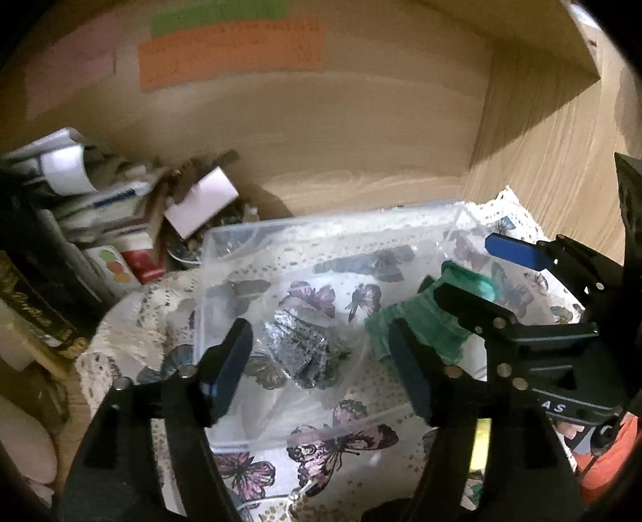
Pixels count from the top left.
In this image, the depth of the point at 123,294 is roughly 18.6 centimetres.
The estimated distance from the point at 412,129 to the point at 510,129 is 19.1 centimetres.
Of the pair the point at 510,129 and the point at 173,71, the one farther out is the point at 510,129.
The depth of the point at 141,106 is 17.2 centimetres.
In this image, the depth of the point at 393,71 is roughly 24.4 centimetres.
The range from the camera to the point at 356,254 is 27.6 centimetres.
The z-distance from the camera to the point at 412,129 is 31.5 centimetres.
